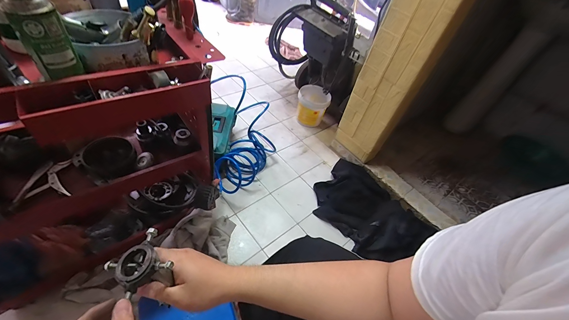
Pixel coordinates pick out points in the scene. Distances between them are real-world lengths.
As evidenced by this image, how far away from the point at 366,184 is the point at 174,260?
116.7 cm

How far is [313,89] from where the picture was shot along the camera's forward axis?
170.8cm

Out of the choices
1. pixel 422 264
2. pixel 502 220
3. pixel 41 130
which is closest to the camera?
pixel 502 220

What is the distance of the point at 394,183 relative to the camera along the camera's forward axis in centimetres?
138.0

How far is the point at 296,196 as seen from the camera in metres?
1.26

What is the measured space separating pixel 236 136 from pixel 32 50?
115.9cm

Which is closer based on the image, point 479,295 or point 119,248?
point 479,295

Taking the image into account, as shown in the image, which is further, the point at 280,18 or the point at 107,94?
the point at 280,18

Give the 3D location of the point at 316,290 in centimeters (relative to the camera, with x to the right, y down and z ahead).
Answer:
(4.7, 18.7, 35.4)

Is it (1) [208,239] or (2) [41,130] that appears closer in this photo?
(2) [41,130]

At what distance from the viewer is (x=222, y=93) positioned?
6.314ft

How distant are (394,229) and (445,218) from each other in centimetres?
37.6

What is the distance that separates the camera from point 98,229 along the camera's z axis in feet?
2.85

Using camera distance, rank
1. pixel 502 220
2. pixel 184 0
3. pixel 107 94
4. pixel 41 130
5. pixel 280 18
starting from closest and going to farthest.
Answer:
1. pixel 502 220
2. pixel 107 94
3. pixel 184 0
4. pixel 41 130
5. pixel 280 18

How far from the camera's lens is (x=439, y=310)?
0.882 ft

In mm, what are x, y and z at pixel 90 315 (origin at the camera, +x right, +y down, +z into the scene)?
(-212, 170, 271)

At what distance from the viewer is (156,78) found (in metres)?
0.48

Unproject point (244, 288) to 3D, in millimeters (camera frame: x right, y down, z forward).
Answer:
(-57, 183, 353)

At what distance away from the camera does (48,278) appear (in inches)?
30.06

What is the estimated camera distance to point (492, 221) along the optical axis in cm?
22.9

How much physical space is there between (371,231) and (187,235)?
77.2cm

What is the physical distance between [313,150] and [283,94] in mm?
668

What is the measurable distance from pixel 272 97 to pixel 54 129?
1.41 metres
